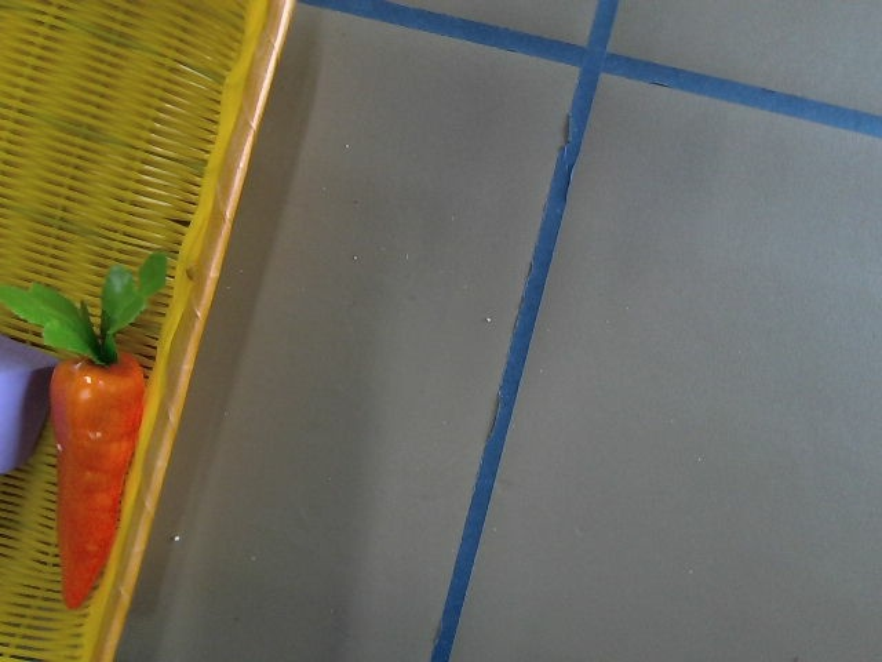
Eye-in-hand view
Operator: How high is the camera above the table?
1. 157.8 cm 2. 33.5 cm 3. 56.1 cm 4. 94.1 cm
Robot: 2. 33.5 cm
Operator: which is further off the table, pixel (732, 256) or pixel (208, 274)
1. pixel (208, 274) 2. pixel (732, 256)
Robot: 1. pixel (208, 274)
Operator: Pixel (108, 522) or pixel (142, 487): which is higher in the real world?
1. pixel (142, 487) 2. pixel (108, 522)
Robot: 1. pixel (142, 487)
